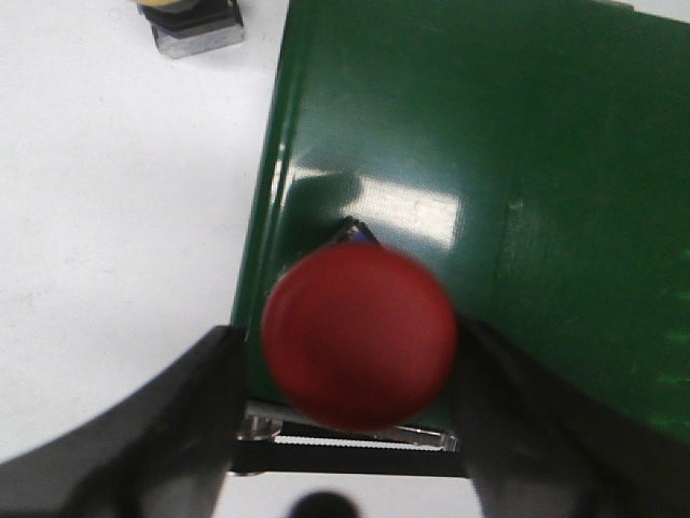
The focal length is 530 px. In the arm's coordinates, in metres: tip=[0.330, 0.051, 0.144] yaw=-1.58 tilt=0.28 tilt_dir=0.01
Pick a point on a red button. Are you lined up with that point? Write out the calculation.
Red button: pixel (360, 337)
Spot straight below the gripper: (343, 388)
Gap right in the picture ≈ 0.003 m
Gap up in the picture ≈ 0.014 m
Picture right, in the arm's axes = (cos(yaw), sin(yaw)) = (cos(-1.58), sin(-1.58)) = (-0.009, -1.000)
Picture up, in the arm's axes = (-sin(yaw), cos(yaw)) = (1.000, -0.009)
Move = gap right × picture right + gap up × picture up = 0.003 × (-0.009, -1.000) + 0.014 × (1.000, -0.009) = (0.014, -0.003) m
New position = tip + move = (0.330, 0.051) + (0.014, -0.003) = (0.344, 0.048) m
Distance to move = √(0.014² + (-0.003)²) = 0.014 m
Lined up (within 0.02 m)? 0.014 < 0.02, so yes
